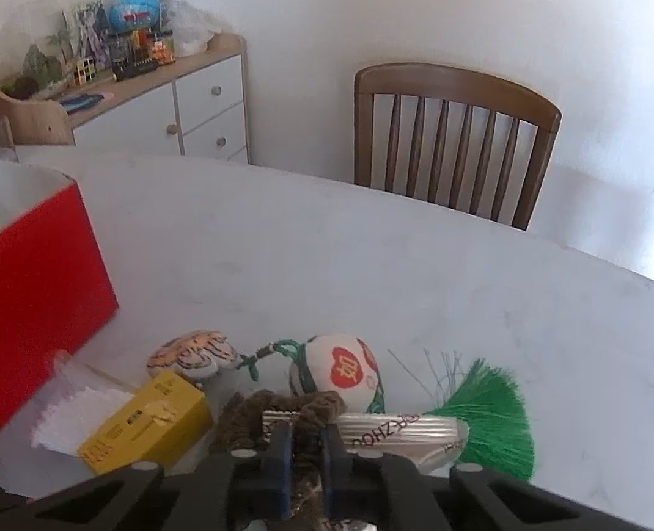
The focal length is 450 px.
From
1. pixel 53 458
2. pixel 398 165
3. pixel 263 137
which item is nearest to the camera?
pixel 53 458

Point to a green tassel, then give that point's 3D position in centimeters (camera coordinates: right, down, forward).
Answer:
(495, 423), at (10.2, 9.2, 24.8)

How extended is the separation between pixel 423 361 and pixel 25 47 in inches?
38.16

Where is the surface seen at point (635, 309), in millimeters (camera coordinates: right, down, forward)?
(277, 30, 340)

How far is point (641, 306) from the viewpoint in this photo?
0.344 metres

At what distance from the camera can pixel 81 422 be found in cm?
21.3

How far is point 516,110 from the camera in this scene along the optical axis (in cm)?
87.9

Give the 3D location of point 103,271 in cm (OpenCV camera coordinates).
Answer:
(-15.6, 0.1, 29.3)

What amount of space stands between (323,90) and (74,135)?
0.649 meters

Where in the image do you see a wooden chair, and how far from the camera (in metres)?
(462, 152), 1.013 metres

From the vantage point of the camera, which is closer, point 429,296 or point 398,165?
point 429,296

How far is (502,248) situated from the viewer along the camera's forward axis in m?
0.398

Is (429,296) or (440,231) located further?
(440,231)

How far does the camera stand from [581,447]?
23.4 cm

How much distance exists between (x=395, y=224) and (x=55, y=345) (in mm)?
305

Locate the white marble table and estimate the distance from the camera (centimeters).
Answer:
(502, 309), 33.2 centimeters

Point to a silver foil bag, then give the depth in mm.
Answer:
(398, 431), 188 mm

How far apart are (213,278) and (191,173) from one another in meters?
0.206

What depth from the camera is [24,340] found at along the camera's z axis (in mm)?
239

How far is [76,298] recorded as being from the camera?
27.4 cm

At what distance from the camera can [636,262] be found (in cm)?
104.1

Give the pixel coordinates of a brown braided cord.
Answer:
(312, 406)
